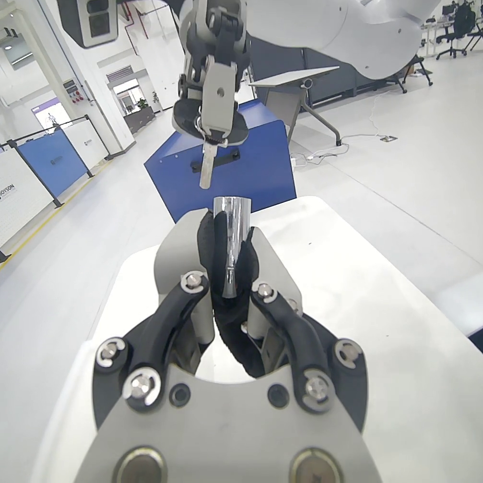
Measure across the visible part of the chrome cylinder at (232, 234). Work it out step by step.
Actual size ≈ 5.0 cm
Edges: (232, 196), (232, 297)
Size in the image = 297 - 196 = 101 px
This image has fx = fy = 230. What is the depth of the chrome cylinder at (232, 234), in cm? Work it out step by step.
Depth = focal length * actual size / size in the image = 230 * 5.0 / 101 = 11.4 cm
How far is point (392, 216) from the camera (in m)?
1.418
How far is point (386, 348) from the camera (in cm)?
29.4
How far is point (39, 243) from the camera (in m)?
2.778
